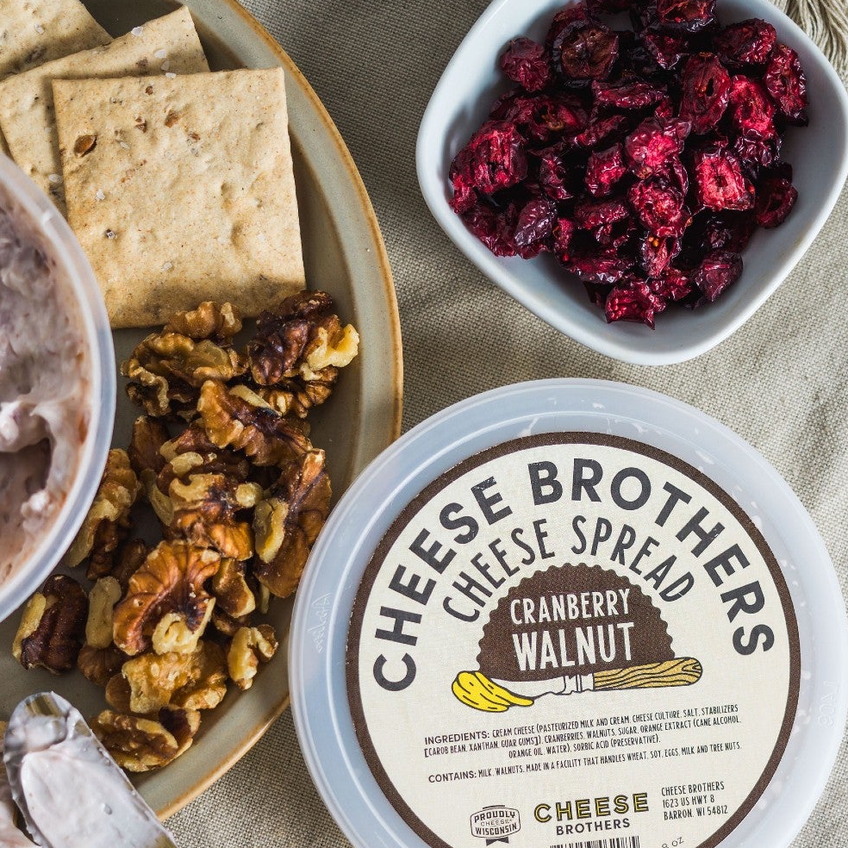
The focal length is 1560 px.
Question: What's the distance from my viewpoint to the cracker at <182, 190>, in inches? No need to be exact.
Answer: Approx. 13in.

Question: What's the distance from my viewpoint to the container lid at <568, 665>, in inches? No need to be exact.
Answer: Approx. 13in.

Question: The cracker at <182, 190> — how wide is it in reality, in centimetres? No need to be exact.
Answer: Approx. 5cm.

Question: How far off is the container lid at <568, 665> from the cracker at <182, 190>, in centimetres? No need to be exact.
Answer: Approx. 13cm.

